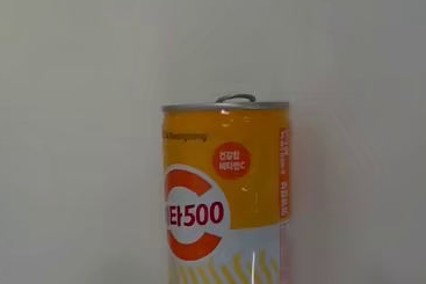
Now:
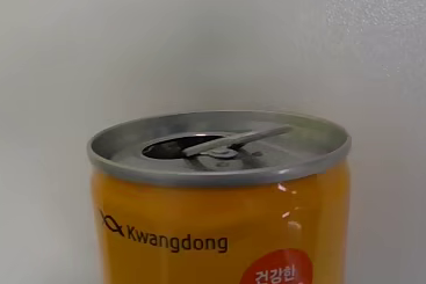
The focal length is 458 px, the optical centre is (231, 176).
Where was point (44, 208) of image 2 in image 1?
hidden
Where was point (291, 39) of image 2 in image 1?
[351, 64]
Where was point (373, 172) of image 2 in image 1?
[391, 153]
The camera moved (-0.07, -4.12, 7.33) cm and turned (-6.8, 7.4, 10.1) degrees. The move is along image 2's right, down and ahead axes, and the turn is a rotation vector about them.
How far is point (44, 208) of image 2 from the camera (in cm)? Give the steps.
In image 1: hidden, so can't triangulate
Depth ≈ 14.7 cm
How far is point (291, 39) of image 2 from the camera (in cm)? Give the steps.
In image 1: (351, 64)
Lens distortion: small
Without the rotation = (351, 64) rotated by (6.8, -7.4, -10.1) degrees = (267, -7)
Shift in y = -7 − 39 = -46 px
Pixels from centre = -7 − 176 = -183 px
Depth = (focal length × move down − pixels from centre × move ahead) / shift = (458 × (-4.12) − (-183) × 7.33) / (-46) = (-1886.96 − (-1341.39)) / (-46) = -545.57 / (-46) = 11.9 cm
